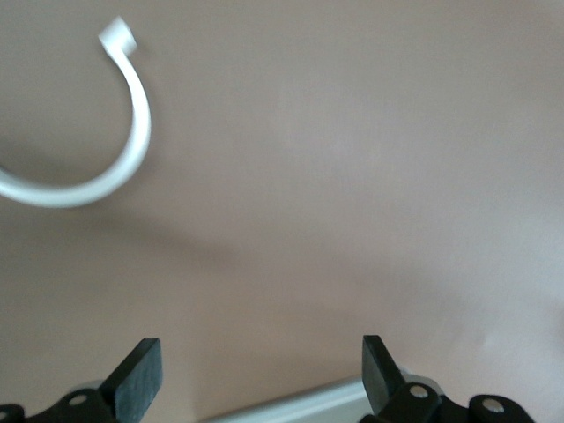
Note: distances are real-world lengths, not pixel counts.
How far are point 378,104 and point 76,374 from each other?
1.442 feet

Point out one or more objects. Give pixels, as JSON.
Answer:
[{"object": "white C-shaped ring", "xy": [131, 149]}]

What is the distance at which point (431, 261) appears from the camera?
1.432ft

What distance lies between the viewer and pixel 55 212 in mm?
322

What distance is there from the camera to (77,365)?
0.36m

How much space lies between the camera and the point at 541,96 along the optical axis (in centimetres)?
41.5

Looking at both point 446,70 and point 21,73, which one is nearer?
point 21,73

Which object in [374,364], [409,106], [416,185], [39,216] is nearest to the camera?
[374,364]

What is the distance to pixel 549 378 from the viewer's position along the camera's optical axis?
54.4 centimetres

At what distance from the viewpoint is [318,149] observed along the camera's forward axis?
1.204 feet

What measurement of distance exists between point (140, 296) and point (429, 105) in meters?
0.38

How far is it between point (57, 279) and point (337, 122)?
1.073 feet

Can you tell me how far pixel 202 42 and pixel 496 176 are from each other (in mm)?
379

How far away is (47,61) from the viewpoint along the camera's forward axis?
0.957ft

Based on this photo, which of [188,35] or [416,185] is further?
[416,185]

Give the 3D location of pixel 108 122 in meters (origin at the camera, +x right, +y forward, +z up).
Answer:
(-0.163, 0.314, 0.086)

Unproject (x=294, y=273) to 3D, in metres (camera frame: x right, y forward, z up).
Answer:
(0.012, 0.396, -0.068)

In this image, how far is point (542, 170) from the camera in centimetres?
44.1
